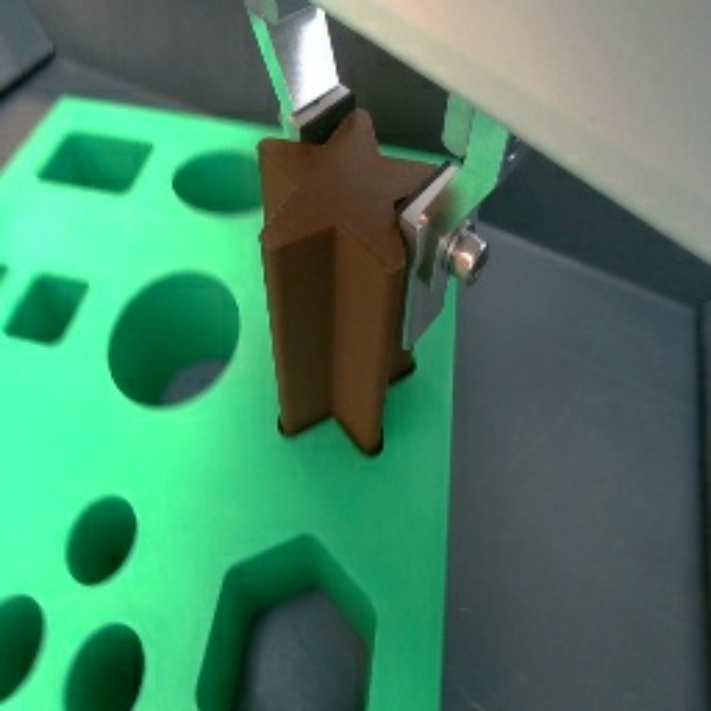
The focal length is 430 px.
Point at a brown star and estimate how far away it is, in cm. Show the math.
Location: (331, 240)
Endpoints: (268, 284), (405, 280)
Size in pixels = √((405 - 268)² + (284 - 280)²) = 137 px
Real size ≈ 3.7 cm
Distance = focal length × real size / size in pixels = 430 × 3.7 / 137 = 11.6 cm
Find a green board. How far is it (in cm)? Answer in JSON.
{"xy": [143, 534], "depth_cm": 13.9}
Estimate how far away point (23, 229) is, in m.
0.198
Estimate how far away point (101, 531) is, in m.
0.149
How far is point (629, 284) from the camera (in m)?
0.257
